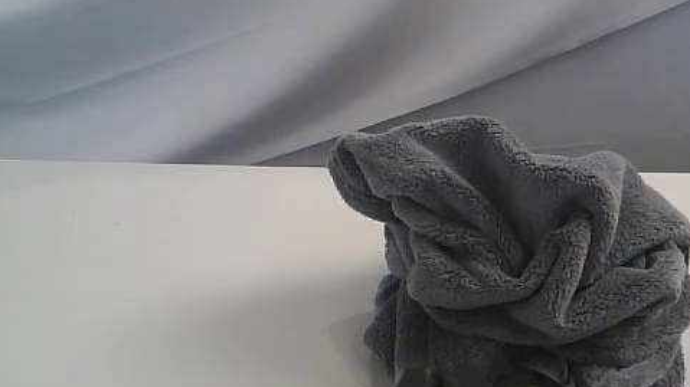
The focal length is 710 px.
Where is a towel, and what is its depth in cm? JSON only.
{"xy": [539, 268], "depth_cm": 38.1}
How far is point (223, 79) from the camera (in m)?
1.119
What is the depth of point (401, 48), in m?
1.115
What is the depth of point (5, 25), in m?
1.080
